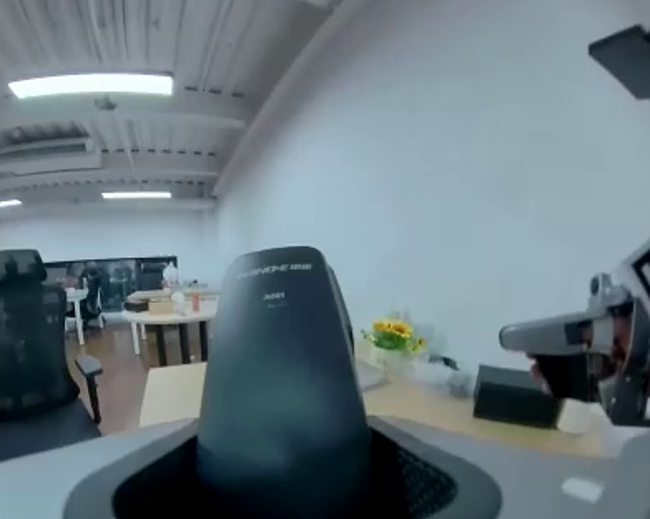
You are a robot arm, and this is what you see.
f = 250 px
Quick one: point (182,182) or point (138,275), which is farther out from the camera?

point (182,182)

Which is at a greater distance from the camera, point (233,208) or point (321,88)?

point (233,208)

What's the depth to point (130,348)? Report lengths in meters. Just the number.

2.57

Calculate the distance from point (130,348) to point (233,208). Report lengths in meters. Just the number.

2.50

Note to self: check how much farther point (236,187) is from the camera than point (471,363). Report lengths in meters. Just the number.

2.73

